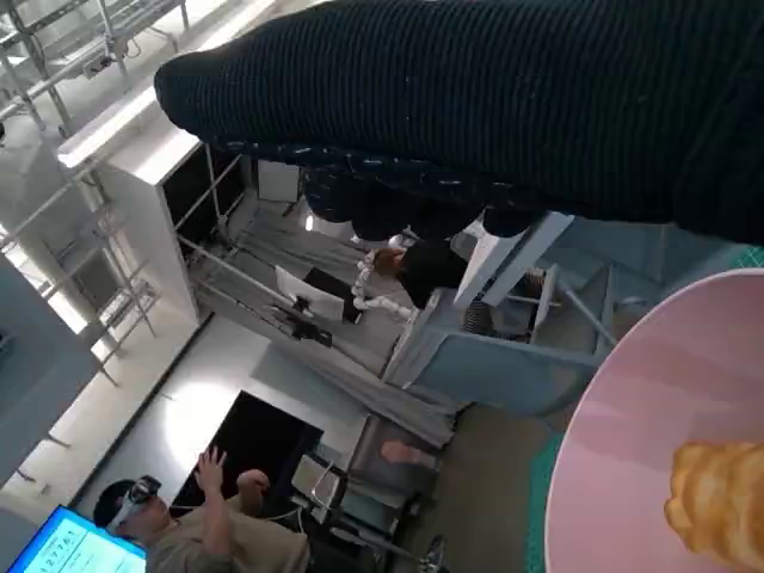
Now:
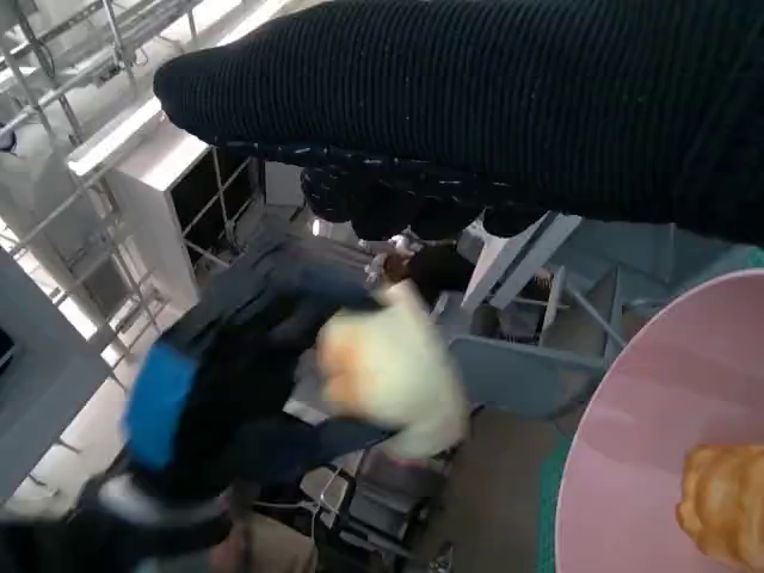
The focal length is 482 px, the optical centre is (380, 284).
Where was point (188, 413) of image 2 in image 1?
moved
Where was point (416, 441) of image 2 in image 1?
moved
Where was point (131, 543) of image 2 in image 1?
moved
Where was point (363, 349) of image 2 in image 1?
moved
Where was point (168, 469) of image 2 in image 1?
moved
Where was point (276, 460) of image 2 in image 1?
moved
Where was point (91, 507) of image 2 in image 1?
moved
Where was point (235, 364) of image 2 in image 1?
moved
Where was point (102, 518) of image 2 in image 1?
moved
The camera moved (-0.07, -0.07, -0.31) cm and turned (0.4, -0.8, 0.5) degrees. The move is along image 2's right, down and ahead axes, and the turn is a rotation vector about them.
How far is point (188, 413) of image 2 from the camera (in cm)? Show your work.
Same point in image 1: it moved, so can't triangulate
Depth ≈ 17.2 cm
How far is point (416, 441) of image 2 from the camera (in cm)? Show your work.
Same point in image 1: it moved, so can't triangulate
Depth ≈ 17.3 cm
